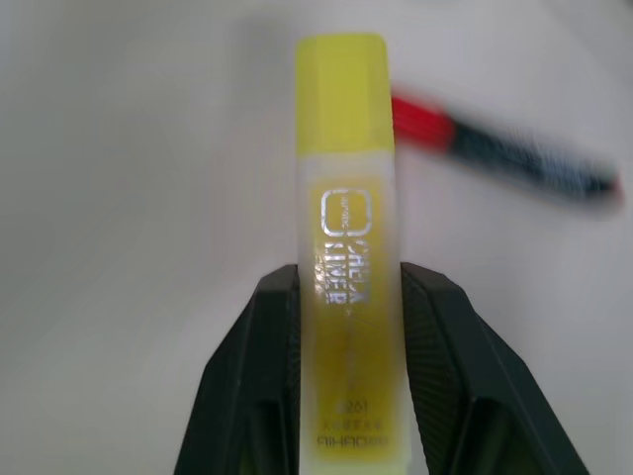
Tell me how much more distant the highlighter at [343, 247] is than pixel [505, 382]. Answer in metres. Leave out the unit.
0.028
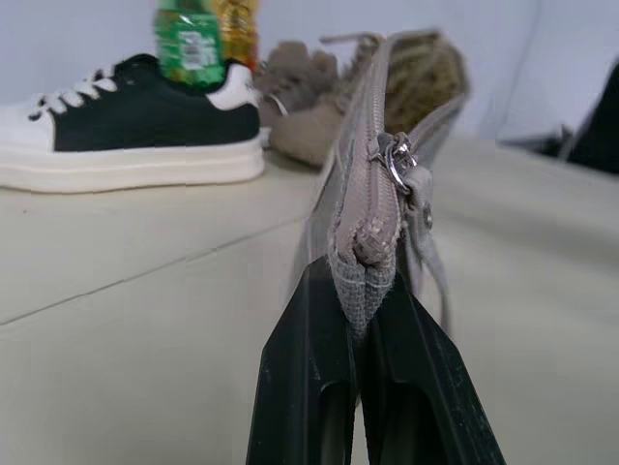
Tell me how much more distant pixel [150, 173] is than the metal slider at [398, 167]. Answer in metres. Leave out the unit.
0.259
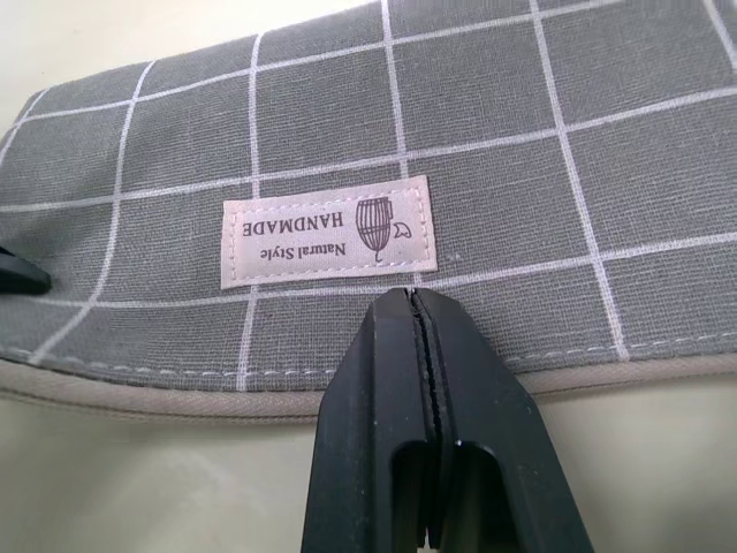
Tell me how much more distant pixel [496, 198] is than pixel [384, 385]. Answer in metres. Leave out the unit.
0.038
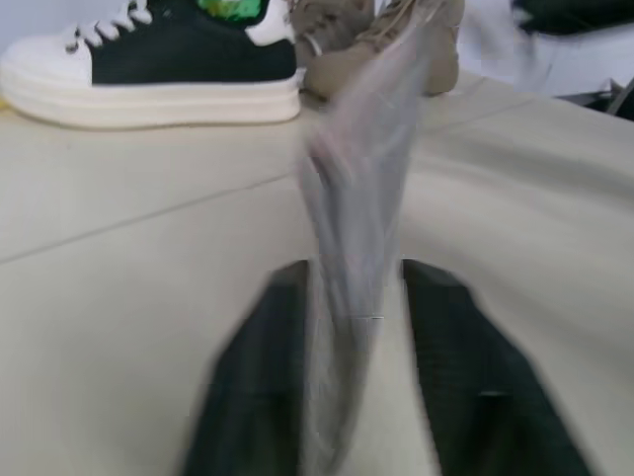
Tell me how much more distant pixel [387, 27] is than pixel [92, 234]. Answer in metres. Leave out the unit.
0.206
